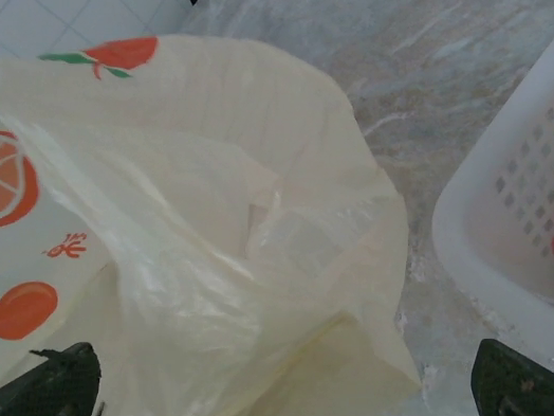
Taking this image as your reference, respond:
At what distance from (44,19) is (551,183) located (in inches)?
27.62

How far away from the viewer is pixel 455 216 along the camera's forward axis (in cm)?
18.9

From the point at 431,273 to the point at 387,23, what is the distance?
27.3 centimetres

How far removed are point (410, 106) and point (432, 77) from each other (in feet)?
0.105

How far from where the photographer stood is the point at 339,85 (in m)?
0.425

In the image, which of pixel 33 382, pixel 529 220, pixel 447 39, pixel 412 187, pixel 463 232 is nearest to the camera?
pixel 33 382

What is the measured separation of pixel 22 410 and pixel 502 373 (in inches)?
3.50

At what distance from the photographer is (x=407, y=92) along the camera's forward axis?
37.2 cm

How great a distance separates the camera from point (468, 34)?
36.3 centimetres

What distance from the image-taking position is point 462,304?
0.269m

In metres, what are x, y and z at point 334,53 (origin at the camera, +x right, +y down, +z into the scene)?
(0.063, -0.169, 0.452)

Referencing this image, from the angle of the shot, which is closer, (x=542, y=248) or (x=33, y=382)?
(x=33, y=382)

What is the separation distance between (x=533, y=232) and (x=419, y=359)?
108 millimetres

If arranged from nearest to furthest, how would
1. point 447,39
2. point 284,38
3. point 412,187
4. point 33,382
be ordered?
1. point 33,382
2. point 412,187
3. point 447,39
4. point 284,38

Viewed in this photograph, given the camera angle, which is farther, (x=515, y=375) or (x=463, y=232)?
(x=463, y=232)

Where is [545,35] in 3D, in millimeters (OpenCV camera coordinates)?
(210, -135, 322)

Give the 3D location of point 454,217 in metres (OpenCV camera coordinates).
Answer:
(0.081, 0.004, 0.189)

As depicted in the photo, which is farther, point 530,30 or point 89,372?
point 530,30

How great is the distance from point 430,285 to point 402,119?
0.152 meters

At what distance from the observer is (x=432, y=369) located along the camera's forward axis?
261 mm

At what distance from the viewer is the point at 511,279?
0.548ft

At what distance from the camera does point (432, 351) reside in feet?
0.873

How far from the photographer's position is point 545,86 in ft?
0.635
